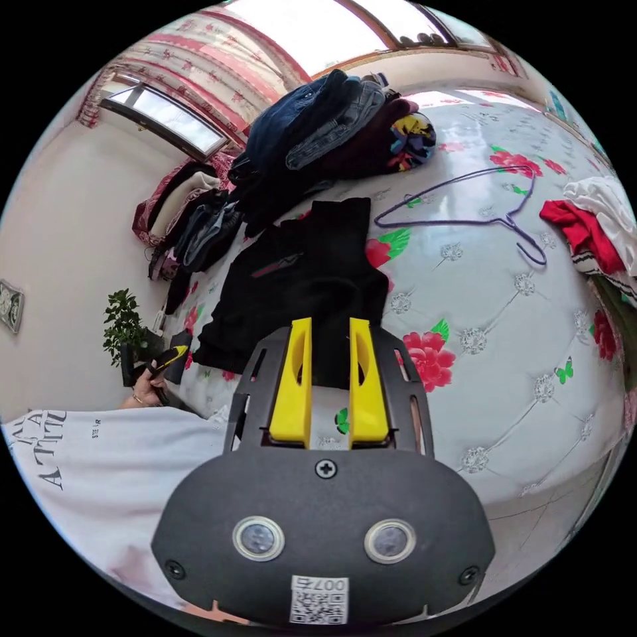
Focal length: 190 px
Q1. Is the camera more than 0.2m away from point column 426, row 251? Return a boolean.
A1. True

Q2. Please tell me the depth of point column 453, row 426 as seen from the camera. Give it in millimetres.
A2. The camera is 167mm from point column 453, row 426.

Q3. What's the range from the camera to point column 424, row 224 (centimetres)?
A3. Depth: 28.0cm.

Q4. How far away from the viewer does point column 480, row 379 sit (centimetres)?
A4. Maybe 16.9cm.

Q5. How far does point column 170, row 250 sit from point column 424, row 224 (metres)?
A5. Best guess: 1.527m.

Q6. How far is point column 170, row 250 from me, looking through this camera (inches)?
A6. 40.8in or so.

